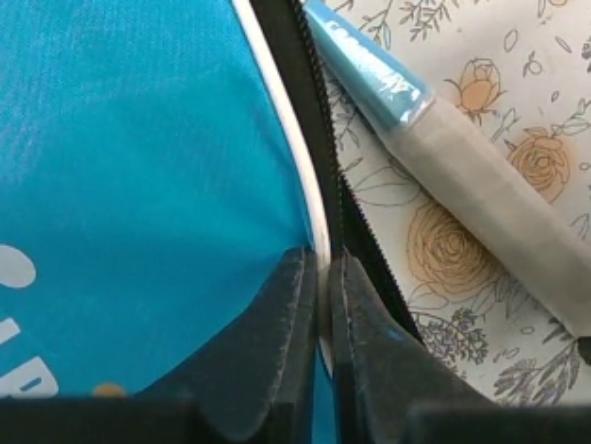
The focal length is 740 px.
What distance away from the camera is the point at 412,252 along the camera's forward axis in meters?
0.262

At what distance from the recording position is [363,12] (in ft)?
0.804

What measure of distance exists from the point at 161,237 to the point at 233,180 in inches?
0.72

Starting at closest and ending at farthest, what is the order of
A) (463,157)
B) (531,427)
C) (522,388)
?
(531,427), (463,157), (522,388)

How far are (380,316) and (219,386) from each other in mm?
33

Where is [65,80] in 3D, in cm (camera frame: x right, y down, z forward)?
(-4.1, -2.5, 13.3)

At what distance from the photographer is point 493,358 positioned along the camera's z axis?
276 millimetres

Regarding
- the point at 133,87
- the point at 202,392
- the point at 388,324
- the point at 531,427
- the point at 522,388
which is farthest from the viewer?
the point at 522,388

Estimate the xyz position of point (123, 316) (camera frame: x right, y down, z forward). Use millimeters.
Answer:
(-34, 18, 149)

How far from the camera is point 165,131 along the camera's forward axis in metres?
0.133

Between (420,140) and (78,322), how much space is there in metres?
0.127

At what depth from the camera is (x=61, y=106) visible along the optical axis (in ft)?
0.442

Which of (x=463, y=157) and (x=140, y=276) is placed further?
(x=463, y=157)

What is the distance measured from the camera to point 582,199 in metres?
0.276

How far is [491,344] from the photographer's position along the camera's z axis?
0.275 m

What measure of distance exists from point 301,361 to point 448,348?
0.602ft

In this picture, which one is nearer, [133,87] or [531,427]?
[531,427]

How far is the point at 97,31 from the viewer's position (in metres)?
0.129

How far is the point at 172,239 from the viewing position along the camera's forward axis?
141 mm

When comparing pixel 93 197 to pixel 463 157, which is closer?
pixel 93 197

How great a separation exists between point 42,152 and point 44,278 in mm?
26

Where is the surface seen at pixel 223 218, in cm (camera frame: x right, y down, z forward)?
(-1.3, -0.1, 13.8)
